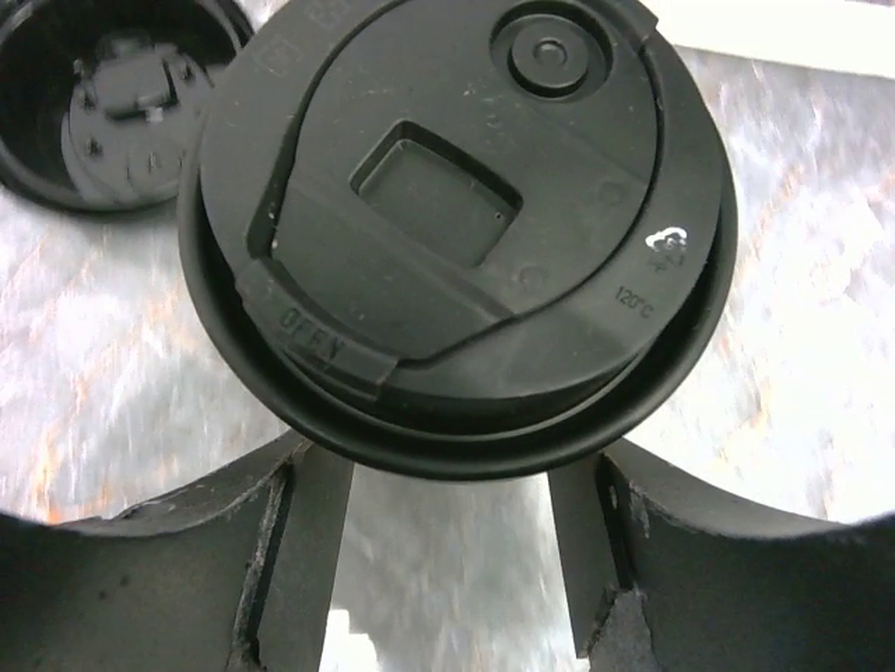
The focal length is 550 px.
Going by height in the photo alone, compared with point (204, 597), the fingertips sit higher.
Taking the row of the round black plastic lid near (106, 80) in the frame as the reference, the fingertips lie below it.
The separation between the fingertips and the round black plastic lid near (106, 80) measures 158 mm.
